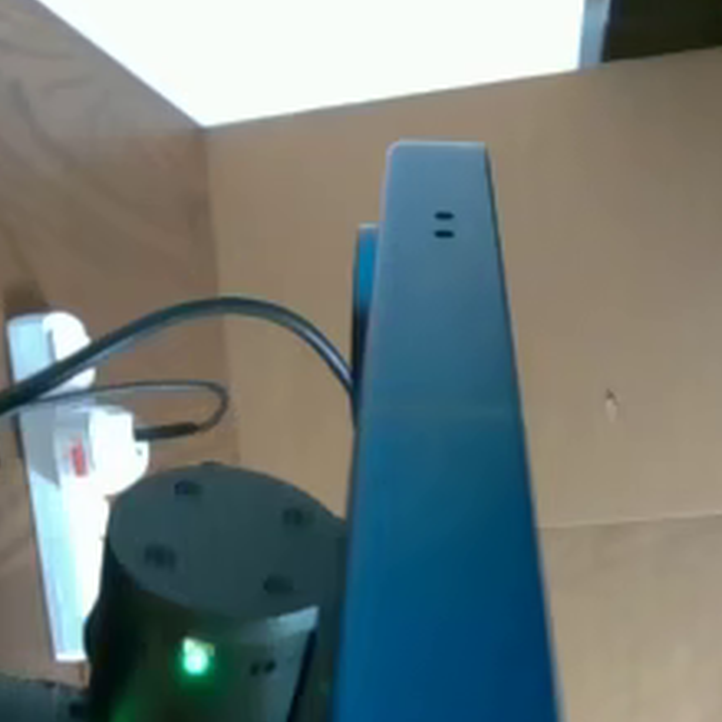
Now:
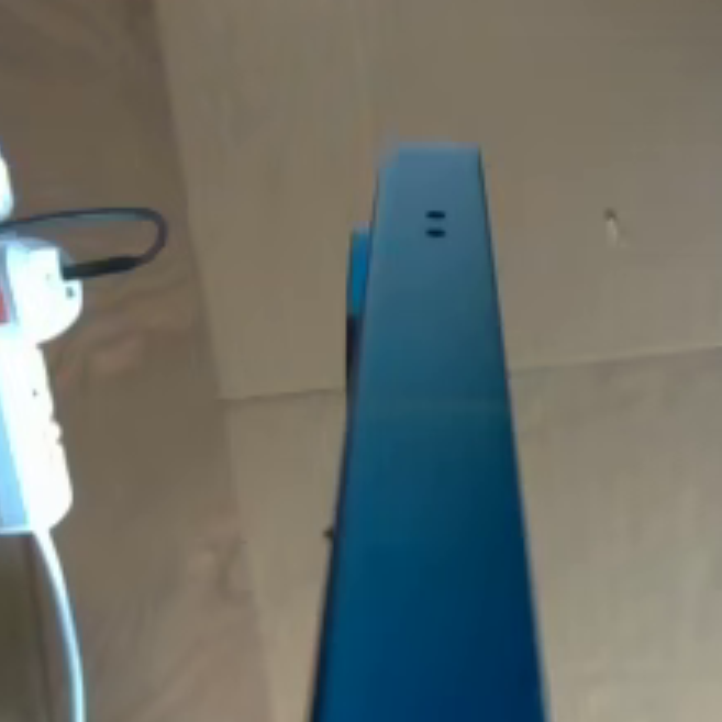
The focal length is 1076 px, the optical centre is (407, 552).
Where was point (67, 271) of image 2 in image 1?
[138, 434]
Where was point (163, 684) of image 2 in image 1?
out of view
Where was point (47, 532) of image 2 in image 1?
hidden
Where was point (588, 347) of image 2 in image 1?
[589, 512]
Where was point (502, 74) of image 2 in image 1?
[515, 272]
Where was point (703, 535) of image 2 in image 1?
[696, 688]
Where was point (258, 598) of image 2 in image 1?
out of view
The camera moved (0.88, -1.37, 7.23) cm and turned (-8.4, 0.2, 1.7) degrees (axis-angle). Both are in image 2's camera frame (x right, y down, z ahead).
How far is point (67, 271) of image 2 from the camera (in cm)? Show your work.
Match in image 1: (138, 434)
Lens distortion: small
Without the rotation = (138, 434) rotated by (8.4, -0.2, -1.7) degrees = (121, 279)
Parallax in x = 121 − 67 = 54 px
Pixels from centre = 121 − 407 = -286 px
Depth = (focal length × move right − pixels from centre × move ahead) ÷ parallax = (1076 × 0.88 − (-286) × 7.23) ÷ 54 = (946.88 − (-2067.78)) ÷ 54 = 3014.66 ÷ 54 = 55.8 cm
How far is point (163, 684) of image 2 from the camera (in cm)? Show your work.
Match in image 1: out of view, so can't triangulate
Depth ≈ 79.9 cm
